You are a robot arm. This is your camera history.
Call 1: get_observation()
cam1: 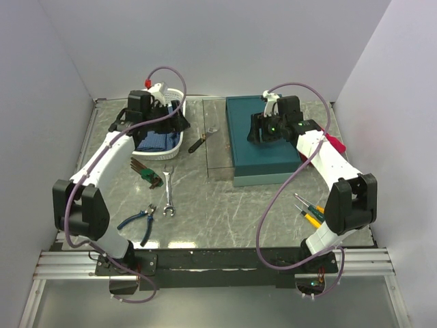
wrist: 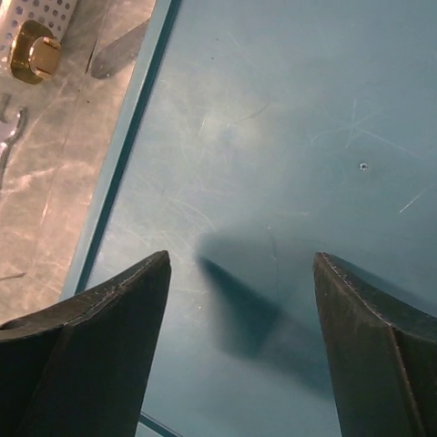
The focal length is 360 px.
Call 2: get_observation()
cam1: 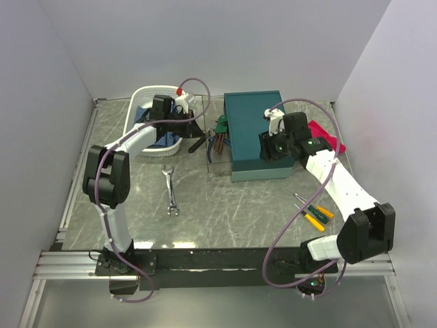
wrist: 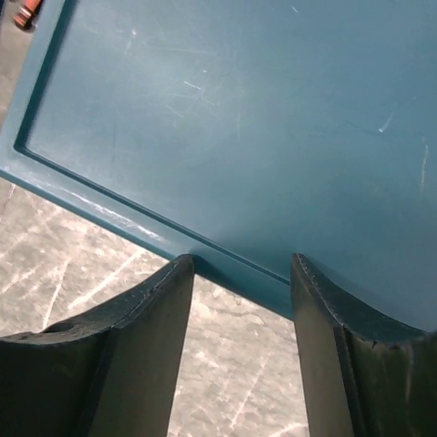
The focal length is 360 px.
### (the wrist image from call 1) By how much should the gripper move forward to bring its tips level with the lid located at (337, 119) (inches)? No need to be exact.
Around 2 in to go.

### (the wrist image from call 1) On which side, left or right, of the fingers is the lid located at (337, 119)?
Right, no doubt.

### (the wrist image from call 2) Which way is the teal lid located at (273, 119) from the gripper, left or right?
Confirmed: right.

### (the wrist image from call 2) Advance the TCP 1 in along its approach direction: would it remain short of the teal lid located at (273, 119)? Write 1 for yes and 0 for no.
1

